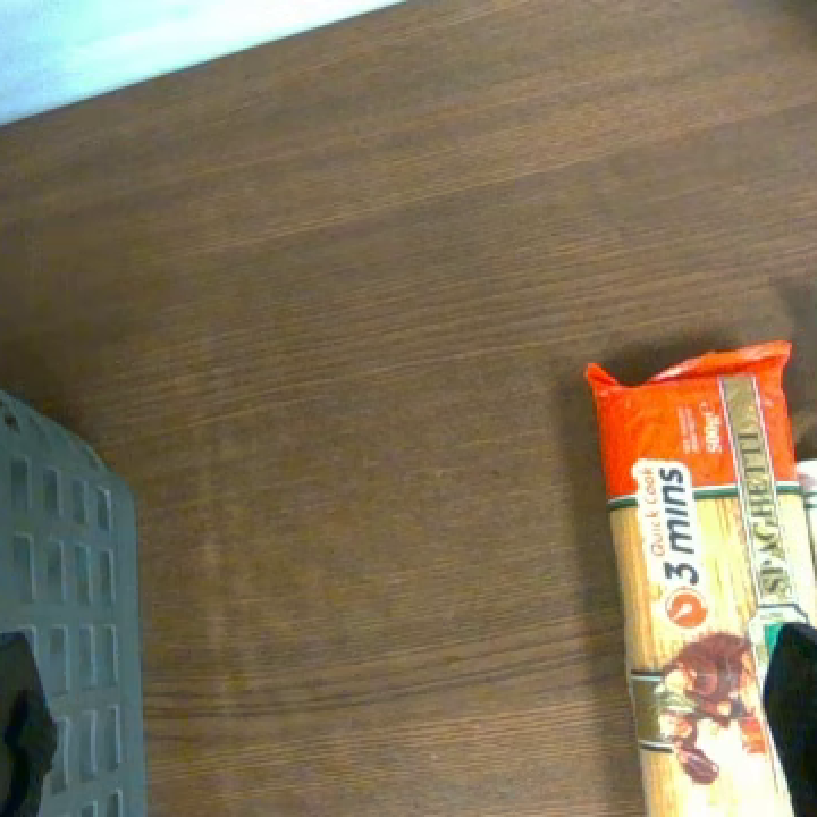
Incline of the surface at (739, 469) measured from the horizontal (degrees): 4
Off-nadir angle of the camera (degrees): 19
